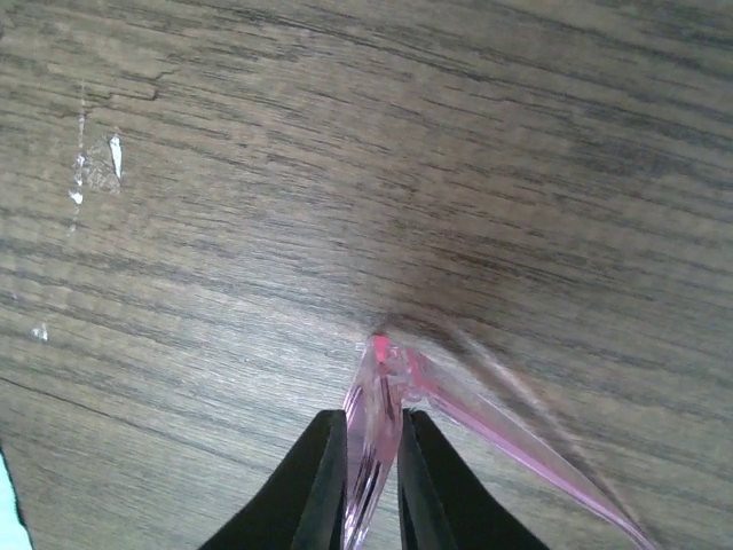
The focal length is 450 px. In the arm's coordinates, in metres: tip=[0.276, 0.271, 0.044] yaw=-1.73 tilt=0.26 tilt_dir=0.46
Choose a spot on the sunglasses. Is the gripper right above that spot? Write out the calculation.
Sunglasses: at (384, 372)
Spot straight below the gripper: (383, 393)
Error right in the picture ~ 0.000 m
Error up in the picture ~ 0.003 m
Picture right, in the arm's axes = (cos(yaw), sin(yaw)) = (cos(-1.73), sin(-1.73)) = (-0.159, -0.987)
Picture up, in the arm's axes = (-sin(yaw), cos(yaw)) = (0.987, -0.159)
Move = error right * picture right + error up * picture up = 0.000 * (-0.159, -0.987) + 0.003 * (0.987, -0.159) = (0.003, 0.000) m
Target = tip + move = (0.276, 0.271) + (0.003, 0.000) = (0.279, 0.271) m
Length of the move = sqrt(0.003**2 + 0.000**2) = 0.003 m
Lined up (within 0.02 m)? 0.003 < 0.02, so yes
